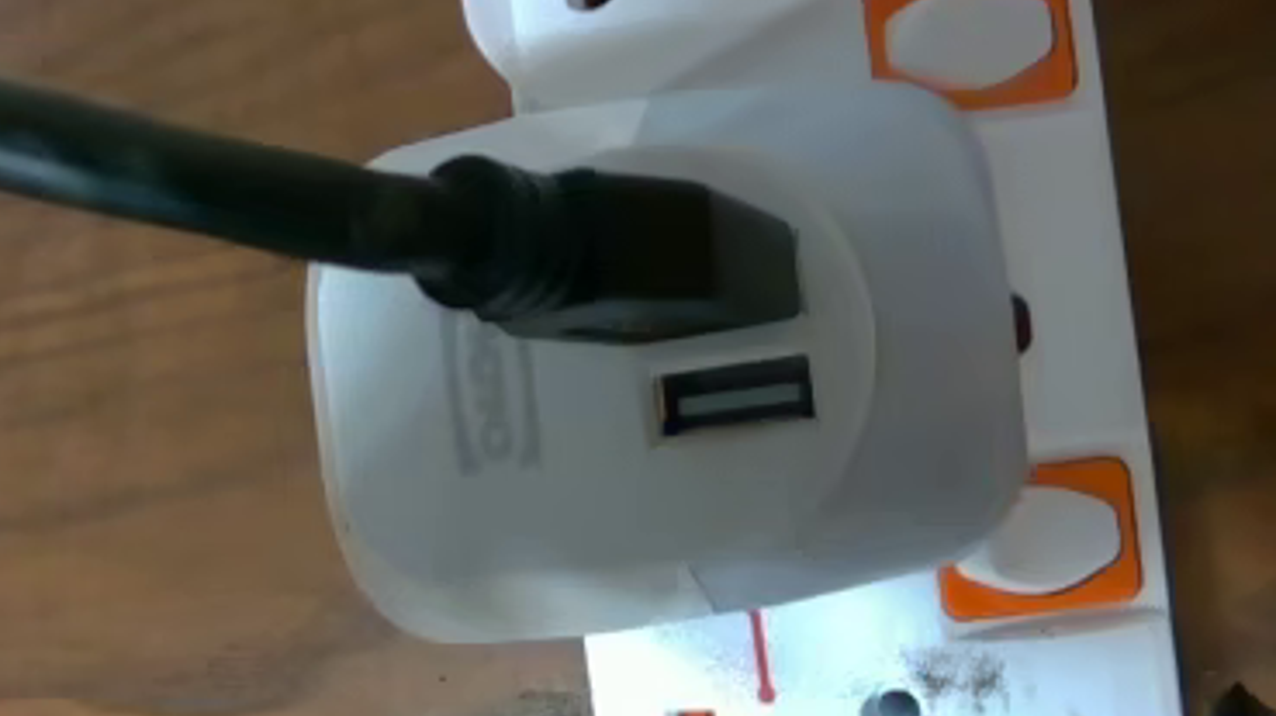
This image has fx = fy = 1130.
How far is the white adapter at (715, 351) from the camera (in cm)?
10.5
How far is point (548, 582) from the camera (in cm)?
10.1
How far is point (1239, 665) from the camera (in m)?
0.135
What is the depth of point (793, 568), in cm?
9.6
